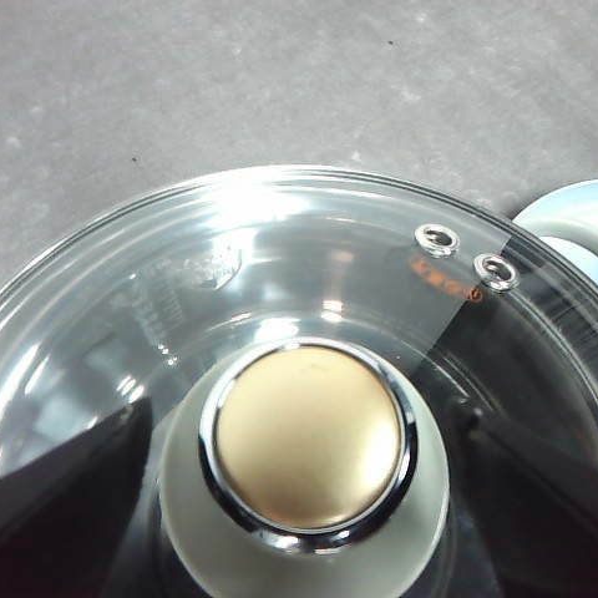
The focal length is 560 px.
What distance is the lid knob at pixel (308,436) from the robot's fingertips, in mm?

approx 12 mm

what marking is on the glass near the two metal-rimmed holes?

Small orange printed characters

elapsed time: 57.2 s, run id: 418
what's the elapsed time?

57.2 s

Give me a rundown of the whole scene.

A clear glass lid with a gold-topped knob fills the lower part of the view, with two small metal-rimmed holes and some orange printing on the glass. Dark gripper fingers come in from both sides at the bottom. The surface behind is grey, and part of a pale blue curved object shows at the right edge.

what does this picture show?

A close-up from above of a transparent lid with a round gold-topped knob, on a grey surface, with dark gripper fingers on either side.

